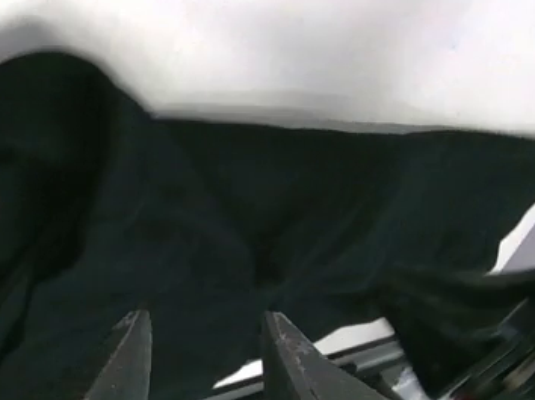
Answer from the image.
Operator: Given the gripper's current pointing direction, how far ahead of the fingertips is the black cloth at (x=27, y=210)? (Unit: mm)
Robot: roughly 90 mm
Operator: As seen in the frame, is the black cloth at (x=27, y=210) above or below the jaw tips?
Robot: above
